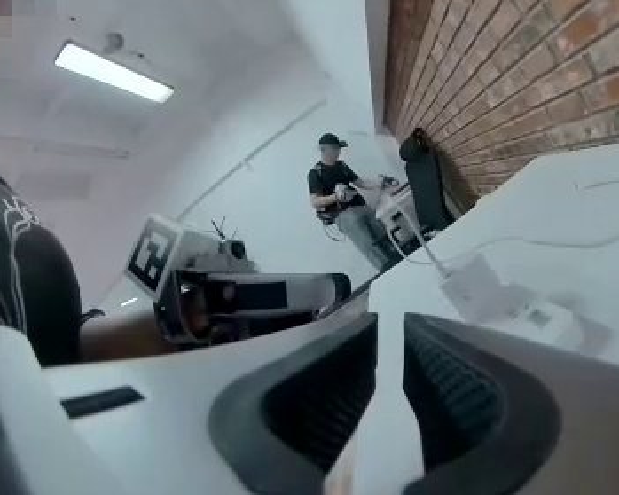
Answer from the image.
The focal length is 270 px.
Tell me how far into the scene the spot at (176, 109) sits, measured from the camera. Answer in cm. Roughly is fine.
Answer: around 325 centimeters
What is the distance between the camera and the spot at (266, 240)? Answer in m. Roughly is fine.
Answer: around 3.34 meters
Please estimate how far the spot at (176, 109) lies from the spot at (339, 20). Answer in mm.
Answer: around 3124 millimeters
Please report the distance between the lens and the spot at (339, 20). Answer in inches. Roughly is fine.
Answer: around 36 inches
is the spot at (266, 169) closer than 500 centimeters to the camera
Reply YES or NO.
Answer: YES
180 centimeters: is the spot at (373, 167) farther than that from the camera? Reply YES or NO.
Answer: YES
